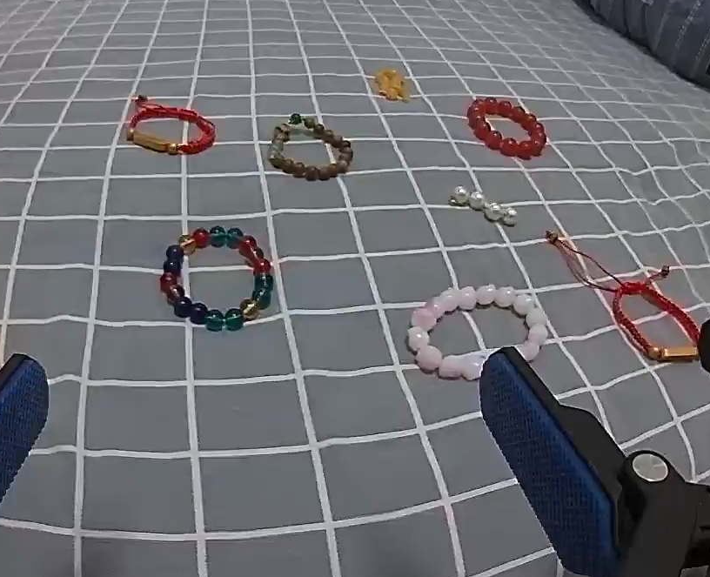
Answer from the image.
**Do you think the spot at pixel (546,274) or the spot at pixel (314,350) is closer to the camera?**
spot at pixel (314,350)

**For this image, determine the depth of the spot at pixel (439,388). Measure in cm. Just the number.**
25.4

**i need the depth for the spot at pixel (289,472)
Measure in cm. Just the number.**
21.3

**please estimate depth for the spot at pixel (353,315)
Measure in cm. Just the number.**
27.7

